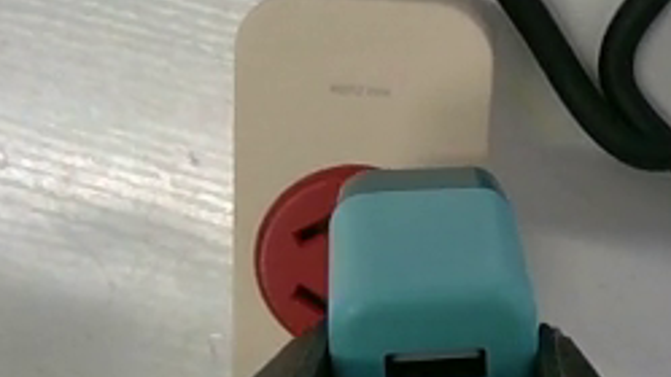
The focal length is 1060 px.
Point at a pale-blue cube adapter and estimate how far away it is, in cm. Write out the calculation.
Position in the image: (432, 308)
Edges: (335, 367), (534, 351)
Span in the image = sqrt((534 - 335)^2 + (367 - 351)^2) = 200 px
True span ≈ 2.5 cm
Depth = focal length * true span / span in the image = 1060 * 2.5 / 200 = 13.2 cm
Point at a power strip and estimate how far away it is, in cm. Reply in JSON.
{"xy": [359, 79], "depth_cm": 18.5}
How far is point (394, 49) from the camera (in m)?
0.183
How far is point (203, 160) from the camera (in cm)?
22.2
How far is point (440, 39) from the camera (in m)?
0.183
